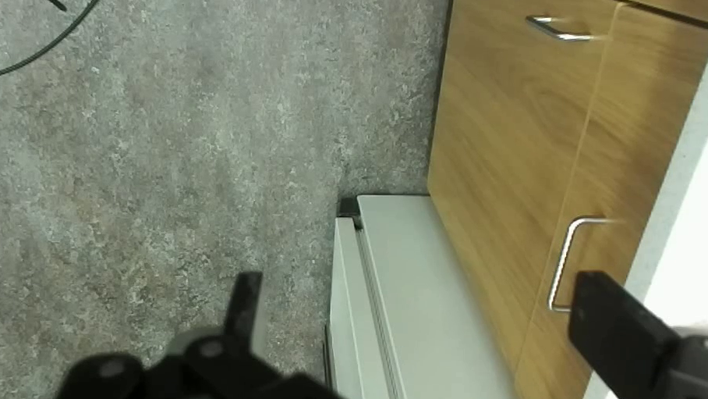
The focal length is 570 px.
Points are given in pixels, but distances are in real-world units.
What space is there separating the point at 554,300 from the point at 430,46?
70.1cm

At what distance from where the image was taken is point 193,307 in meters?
1.469

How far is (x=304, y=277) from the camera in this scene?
1.440 metres

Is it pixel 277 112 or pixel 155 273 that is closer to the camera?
pixel 277 112

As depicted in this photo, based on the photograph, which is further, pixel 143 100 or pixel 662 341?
pixel 143 100

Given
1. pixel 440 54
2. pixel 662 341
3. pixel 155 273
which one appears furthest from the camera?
pixel 155 273

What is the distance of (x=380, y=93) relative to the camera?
4.031 feet

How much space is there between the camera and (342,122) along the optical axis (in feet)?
4.118

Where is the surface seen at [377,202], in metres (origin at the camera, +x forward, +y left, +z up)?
(1.252, -0.048, -0.007)

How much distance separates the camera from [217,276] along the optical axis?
1.425 meters

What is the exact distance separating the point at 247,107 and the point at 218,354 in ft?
3.800

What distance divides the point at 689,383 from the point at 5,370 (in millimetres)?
1821

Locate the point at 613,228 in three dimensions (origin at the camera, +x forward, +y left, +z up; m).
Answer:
(0.527, -0.227, -0.026)

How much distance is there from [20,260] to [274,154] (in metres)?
0.709

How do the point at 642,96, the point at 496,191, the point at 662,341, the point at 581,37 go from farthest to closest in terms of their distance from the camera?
the point at 496,191, the point at 581,37, the point at 642,96, the point at 662,341

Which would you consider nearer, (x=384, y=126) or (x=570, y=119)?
(x=570, y=119)

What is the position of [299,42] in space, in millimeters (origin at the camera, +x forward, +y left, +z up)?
(1173, 114, 320)

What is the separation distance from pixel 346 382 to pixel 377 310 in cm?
16.5

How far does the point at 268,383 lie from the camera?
97mm

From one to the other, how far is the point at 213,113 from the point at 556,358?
87.3 cm

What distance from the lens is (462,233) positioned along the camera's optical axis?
3.163 ft

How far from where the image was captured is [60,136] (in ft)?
4.025

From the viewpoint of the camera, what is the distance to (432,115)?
1.257 meters
